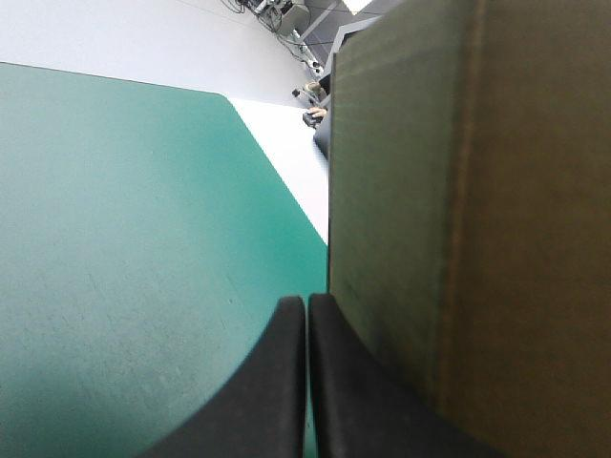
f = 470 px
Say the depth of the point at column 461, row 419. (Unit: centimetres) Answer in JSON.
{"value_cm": 8.2}
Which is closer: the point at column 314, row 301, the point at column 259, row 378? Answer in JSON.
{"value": "point at column 259, row 378"}
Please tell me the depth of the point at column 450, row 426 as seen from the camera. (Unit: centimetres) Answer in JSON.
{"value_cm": 6.4}
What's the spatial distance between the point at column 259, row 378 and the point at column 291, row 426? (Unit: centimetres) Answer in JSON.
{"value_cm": 1.4}
